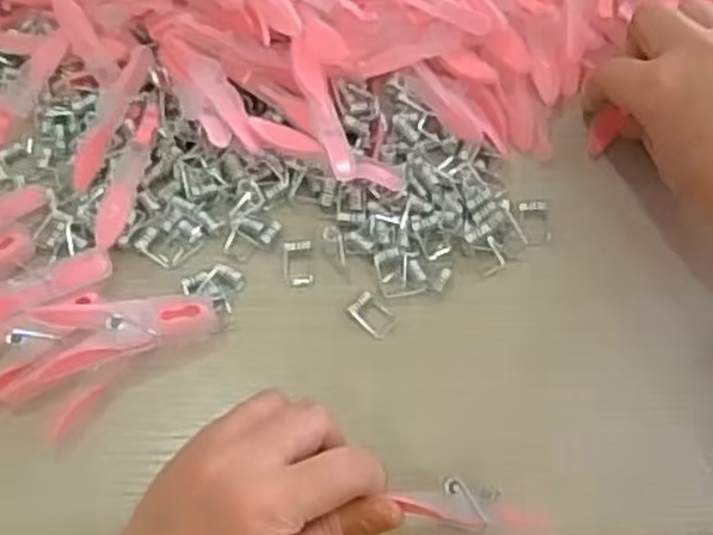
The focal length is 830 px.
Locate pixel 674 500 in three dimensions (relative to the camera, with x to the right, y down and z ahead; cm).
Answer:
(13.1, 9.7, 33.5)

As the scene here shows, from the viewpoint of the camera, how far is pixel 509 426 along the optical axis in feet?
1.176

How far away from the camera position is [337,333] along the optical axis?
1.265ft

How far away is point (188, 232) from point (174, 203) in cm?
1.7

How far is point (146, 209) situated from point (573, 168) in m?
0.215

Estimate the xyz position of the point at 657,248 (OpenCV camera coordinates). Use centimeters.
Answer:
(14.3, -0.8, 39.7)

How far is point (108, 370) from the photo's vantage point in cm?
36.9

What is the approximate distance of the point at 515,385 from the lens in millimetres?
367

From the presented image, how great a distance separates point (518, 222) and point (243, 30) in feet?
0.541

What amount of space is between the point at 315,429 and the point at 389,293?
3.72 inches

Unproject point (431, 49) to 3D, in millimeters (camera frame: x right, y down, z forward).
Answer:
(39, -111, 440)

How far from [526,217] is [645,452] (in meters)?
0.125

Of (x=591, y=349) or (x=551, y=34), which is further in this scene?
(x=551, y=34)

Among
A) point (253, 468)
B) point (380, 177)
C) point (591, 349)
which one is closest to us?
point (253, 468)

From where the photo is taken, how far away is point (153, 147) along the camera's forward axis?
429 millimetres

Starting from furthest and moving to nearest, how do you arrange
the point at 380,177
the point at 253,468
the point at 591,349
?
the point at 380,177 > the point at 591,349 > the point at 253,468

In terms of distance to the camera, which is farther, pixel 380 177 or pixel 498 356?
pixel 380 177

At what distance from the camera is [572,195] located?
41.6 cm

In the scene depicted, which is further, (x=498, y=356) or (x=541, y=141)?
(x=541, y=141)

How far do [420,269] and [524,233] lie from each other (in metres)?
0.054

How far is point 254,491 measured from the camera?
283 mm

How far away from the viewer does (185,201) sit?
0.420 m

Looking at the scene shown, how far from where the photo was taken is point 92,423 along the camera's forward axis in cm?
36.5
